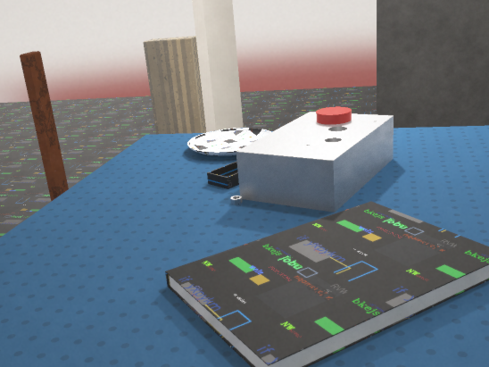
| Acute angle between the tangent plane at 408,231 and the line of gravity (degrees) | 90 |
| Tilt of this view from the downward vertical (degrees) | 71 |
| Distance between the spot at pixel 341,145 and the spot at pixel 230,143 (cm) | 30.4 |
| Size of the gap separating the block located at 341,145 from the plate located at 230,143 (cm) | 6.4 |
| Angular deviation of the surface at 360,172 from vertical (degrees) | 0 |
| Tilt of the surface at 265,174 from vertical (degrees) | 0 |
